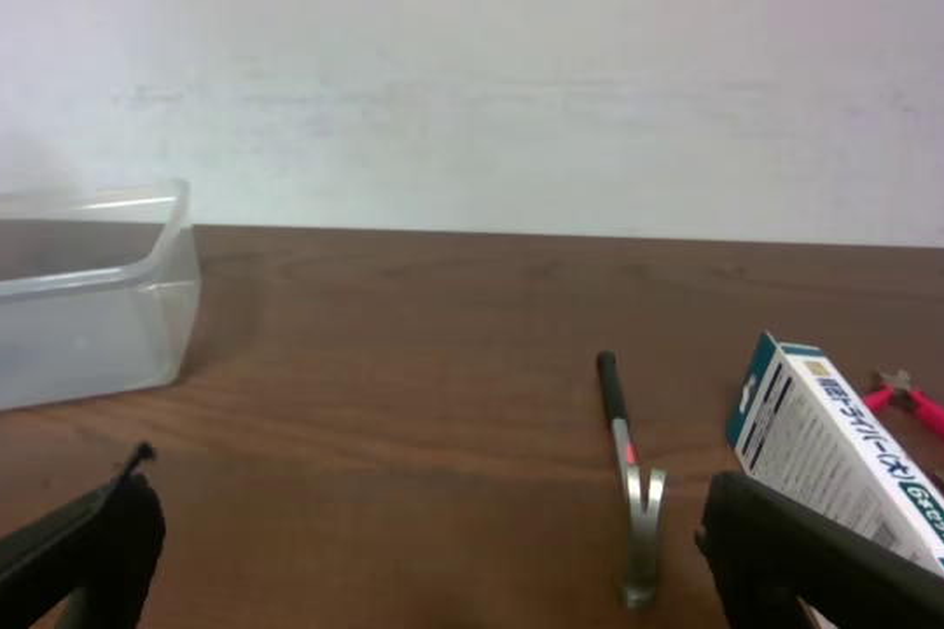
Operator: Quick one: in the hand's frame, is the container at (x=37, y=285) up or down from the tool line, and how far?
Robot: 5.0 cm down
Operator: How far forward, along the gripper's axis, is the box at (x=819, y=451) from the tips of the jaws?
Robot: about 13.3 cm
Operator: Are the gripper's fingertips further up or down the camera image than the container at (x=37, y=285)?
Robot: down
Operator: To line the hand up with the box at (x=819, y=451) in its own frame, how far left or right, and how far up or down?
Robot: 17.5 cm to the right / 9.1 cm down
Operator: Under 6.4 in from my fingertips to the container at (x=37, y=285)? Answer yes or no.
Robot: no
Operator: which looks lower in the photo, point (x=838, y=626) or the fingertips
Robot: point (x=838, y=626)
